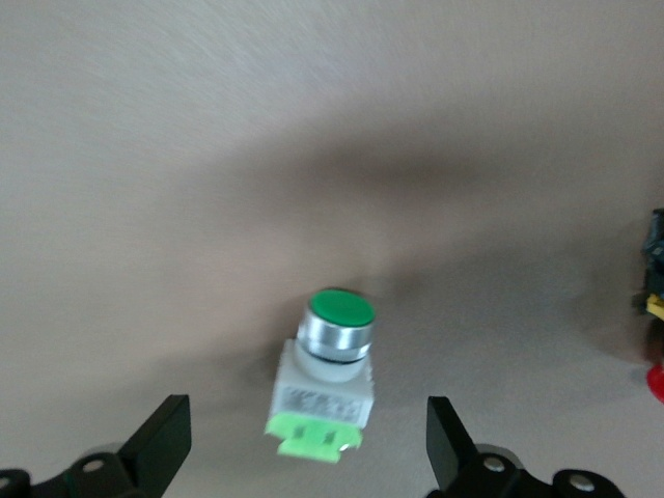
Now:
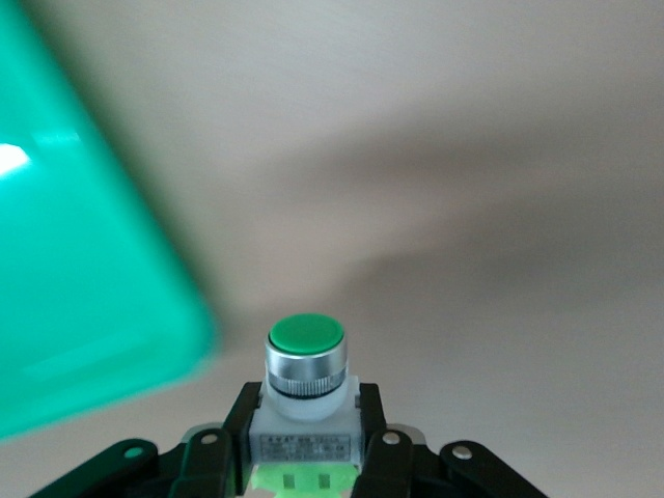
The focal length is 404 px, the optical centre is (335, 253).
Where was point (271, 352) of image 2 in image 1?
moved
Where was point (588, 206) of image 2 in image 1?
[386, 160]
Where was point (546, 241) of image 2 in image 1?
[337, 211]
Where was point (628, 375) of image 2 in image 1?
[477, 389]
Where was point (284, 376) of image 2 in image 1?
moved
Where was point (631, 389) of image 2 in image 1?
[484, 408]
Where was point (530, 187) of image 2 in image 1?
[300, 133]
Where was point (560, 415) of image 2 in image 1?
[403, 446]
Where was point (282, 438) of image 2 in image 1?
moved
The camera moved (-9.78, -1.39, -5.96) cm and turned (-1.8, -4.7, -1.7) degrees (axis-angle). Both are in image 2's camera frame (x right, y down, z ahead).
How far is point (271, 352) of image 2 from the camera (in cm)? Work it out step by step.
In image 1: it moved, so can't triangulate
Estimated depth ≈ 13.1 cm
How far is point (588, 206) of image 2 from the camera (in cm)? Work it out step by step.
In image 1: (386, 160)
Lens distortion: small
Corrected for the turn = (386, 160) rotated by (1.8, 4.7, 1.7) degrees = (424, 147)
Shift in x = 424 - 588 = -164 px
Pixels from centre = 424 - 335 = 89 px
Depth = (focal length × move right - pixels from centre × move ahead) / shift = (404 × (-9.78) - 89 × (-5.96)) / (-164) = (-3951.12 - (-530.44)) / (-164) = -3420.68 / (-164) = 20.9 cm
